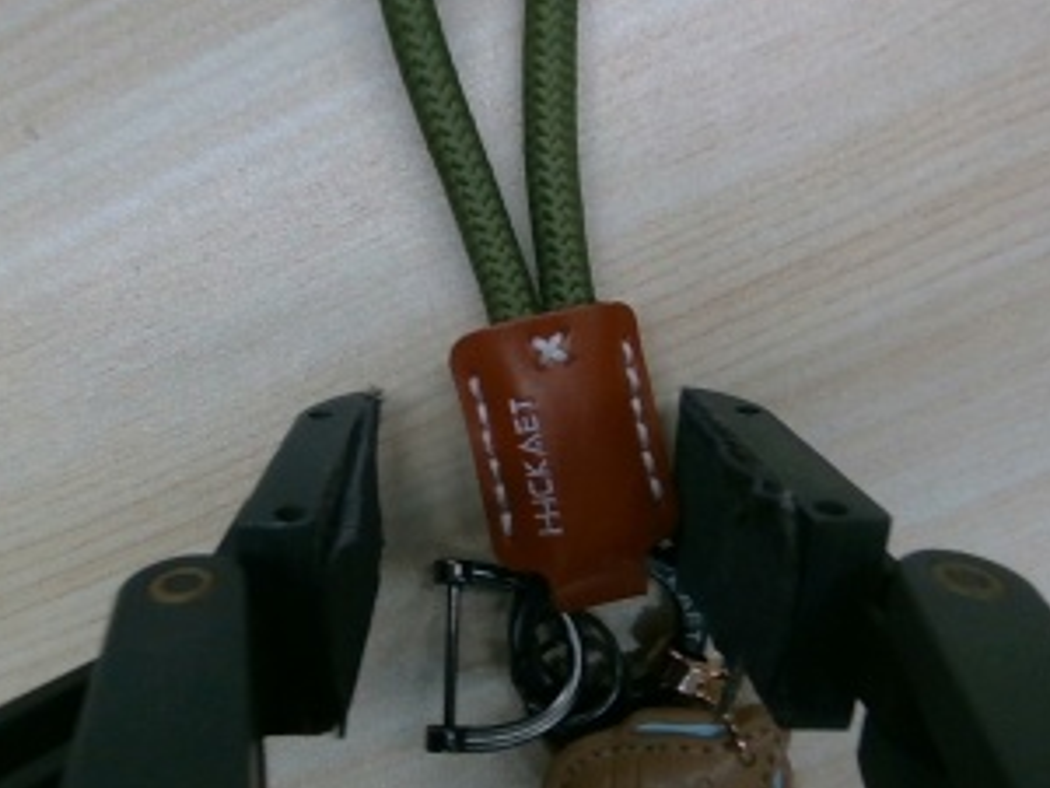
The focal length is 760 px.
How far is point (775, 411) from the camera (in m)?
0.106
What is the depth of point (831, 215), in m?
0.103
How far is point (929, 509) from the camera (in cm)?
10.6
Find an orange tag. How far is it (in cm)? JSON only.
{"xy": [547, 369], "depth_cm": 9.2}
